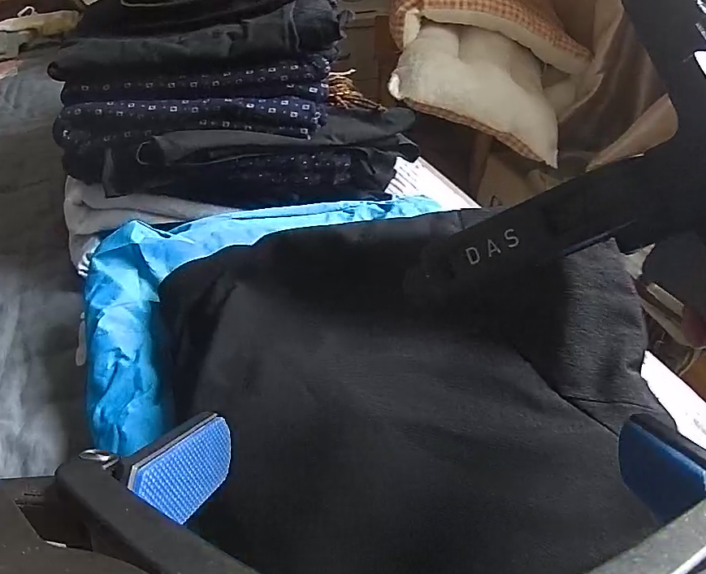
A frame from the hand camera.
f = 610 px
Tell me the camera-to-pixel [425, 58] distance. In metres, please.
around 0.947 m

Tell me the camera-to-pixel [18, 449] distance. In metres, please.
around 0.345 m

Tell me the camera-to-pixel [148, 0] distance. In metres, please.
around 0.439 m

